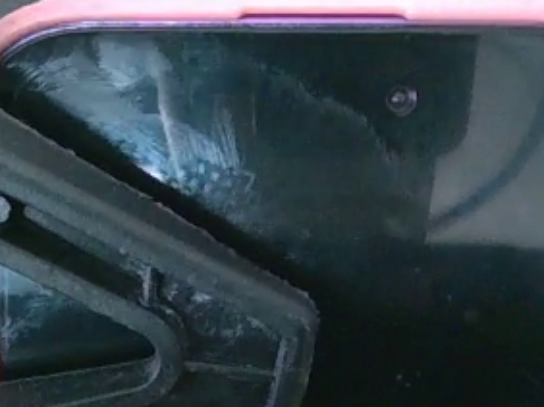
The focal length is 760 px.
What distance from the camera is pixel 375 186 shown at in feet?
0.245

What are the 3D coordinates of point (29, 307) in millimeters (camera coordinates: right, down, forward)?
(-25, 11, 79)

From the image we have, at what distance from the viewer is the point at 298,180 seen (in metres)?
0.075

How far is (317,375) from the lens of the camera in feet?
0.252

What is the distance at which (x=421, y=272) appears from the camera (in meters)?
0.075

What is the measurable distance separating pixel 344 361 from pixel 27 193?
34 millimetres

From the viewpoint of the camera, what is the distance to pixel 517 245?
0.242ft

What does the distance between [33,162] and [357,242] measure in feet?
0.102

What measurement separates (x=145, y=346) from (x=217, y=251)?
0.013 meters

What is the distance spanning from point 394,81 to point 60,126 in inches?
1.31

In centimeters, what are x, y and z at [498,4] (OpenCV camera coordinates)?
(2.1, -1.9, 7.2)

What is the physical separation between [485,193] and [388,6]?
2.0 centimetres

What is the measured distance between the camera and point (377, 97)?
7.4 centimetres

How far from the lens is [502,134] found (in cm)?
7.3

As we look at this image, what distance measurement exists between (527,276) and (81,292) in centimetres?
4.4

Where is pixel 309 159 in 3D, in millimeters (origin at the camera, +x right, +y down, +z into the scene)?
(4, -4, 75)

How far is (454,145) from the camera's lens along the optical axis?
0.242ft

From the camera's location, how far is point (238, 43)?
0.245 ft
